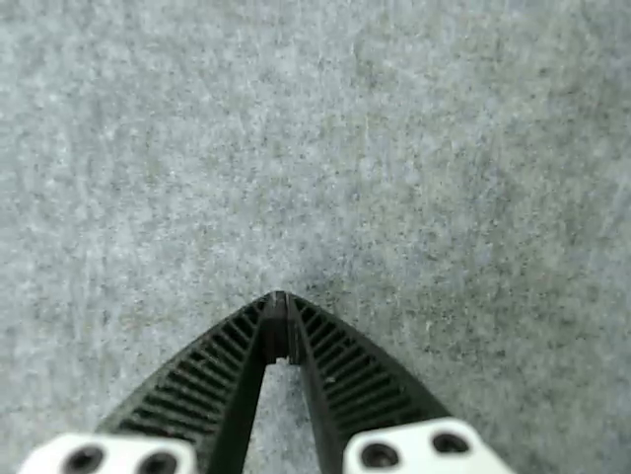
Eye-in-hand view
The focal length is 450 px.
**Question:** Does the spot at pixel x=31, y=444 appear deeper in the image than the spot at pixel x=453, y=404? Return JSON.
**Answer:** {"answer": true}

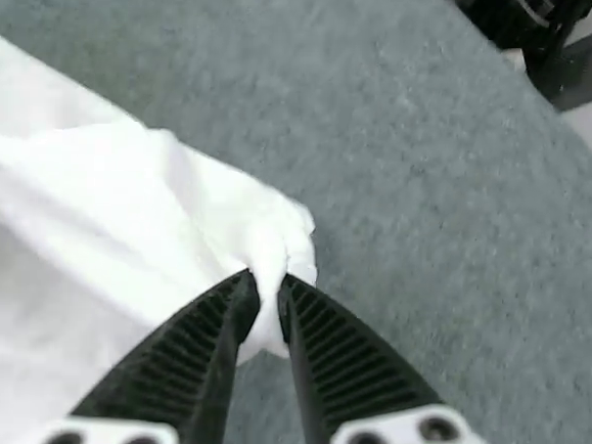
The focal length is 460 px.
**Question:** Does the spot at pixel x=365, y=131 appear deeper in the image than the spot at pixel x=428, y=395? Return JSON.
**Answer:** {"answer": true}

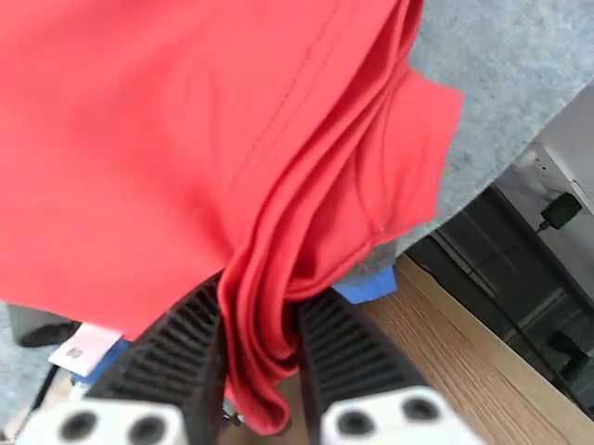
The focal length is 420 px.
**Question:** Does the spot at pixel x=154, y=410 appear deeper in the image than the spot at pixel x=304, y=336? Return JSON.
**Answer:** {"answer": false}

